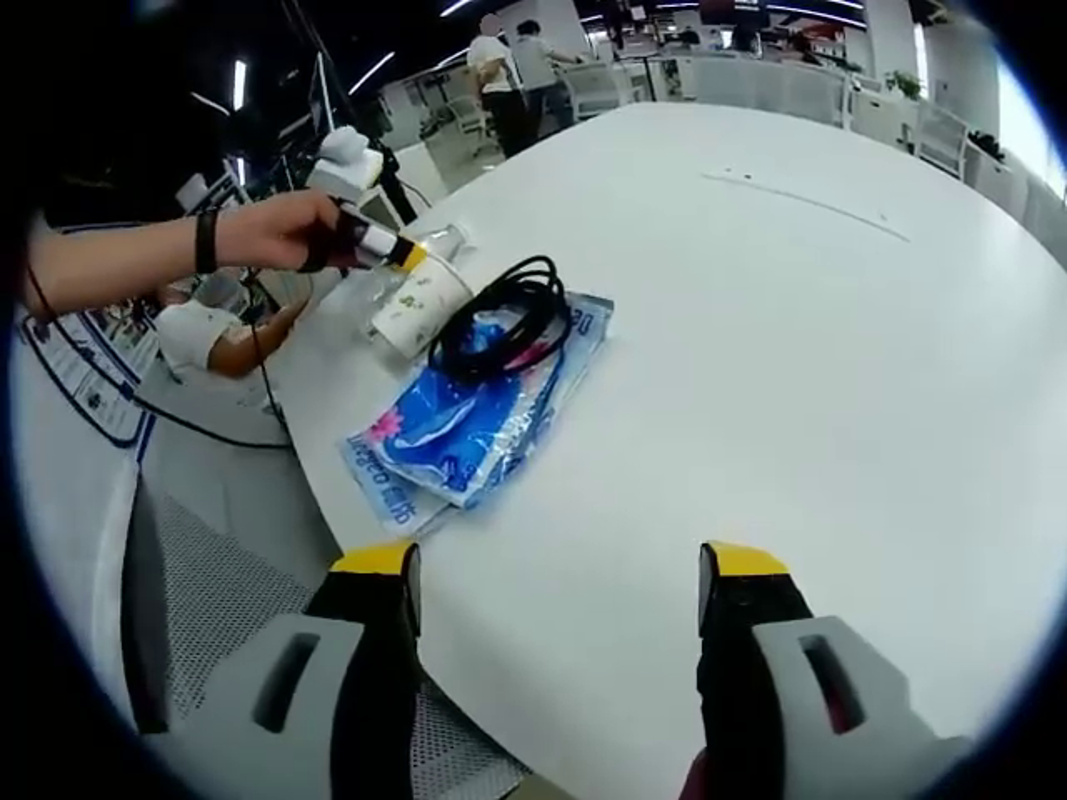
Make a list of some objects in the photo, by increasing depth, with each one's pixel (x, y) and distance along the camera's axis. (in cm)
- blue plastic wipes package: [444, 444], 20.7 cm
- coiled black cable: [534, 289], 25.8 cm
- white paper cup: [434, 290], 27.7 cm
- white office chair: [469, 119], 351.1 cm

